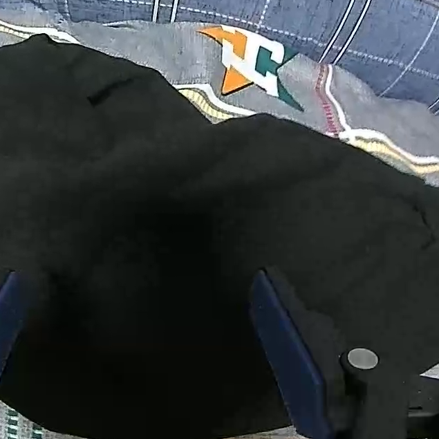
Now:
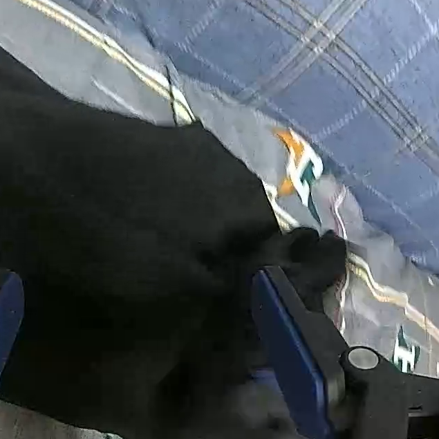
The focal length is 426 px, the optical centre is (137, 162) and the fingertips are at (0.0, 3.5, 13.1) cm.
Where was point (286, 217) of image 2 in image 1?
[241, 114]
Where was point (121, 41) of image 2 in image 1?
[5, 17]
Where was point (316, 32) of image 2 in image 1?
out of view
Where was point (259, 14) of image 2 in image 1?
out of view
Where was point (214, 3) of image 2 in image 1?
out of view
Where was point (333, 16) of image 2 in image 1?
out of view
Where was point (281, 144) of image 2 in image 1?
[207, 39]
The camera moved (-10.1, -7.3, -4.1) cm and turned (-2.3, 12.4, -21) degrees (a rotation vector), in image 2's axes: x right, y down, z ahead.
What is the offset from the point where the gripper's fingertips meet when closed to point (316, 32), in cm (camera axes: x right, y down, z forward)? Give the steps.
Match in image 1: out of view, so can't triangulate
Estimated depth ≈ 28.8 cm
Right of the camera ≈ 13.4 cm
Down from the camera ≈ -9.7 cm
From the fingertips = (right, down, depth) − fingertips = (13.4, -9.7, 28.8) − (0.0, 3.5, 13.1) = (13.4, -13.2, 15.7) cm
Would closing now pinch that exact spot? no
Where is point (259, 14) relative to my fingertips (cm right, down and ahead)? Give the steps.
Match in image 1: out of view, so can't triangulate
Estimated depth ≈ 28.6 cm
Right of the camera ≈ 8.8 cm
Down from the camera ≈ -10.7 cm
From the fingertips = (right, down, depth) − fingertips = (8.8, -10.7, 28.6) − (0.0, 3.5, 13.1) = (8.8, -14.2, 15.5) cm
Would closing now pinch that exact spot? no
